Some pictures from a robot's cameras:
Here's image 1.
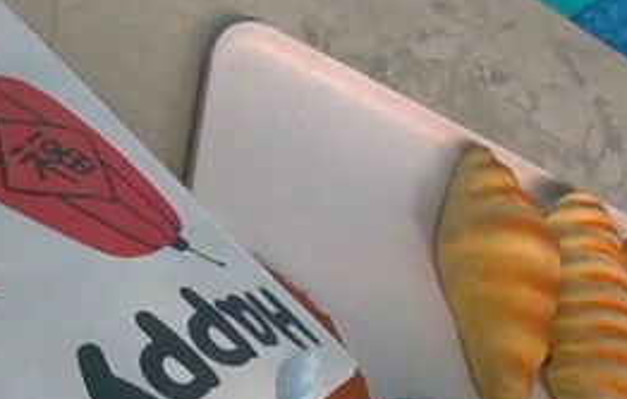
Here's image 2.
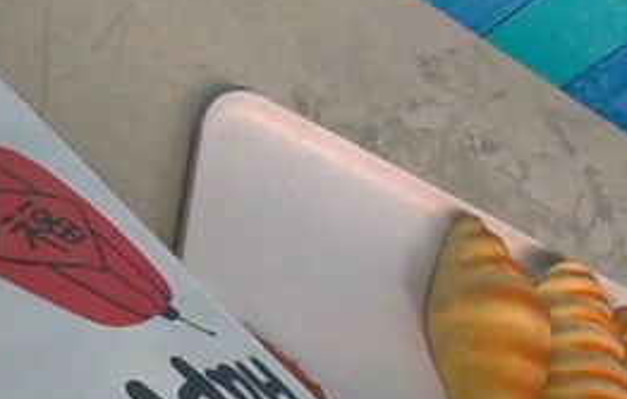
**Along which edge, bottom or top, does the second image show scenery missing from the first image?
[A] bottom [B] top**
B

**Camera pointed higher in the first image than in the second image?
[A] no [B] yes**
A

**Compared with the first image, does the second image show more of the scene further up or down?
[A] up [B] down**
A

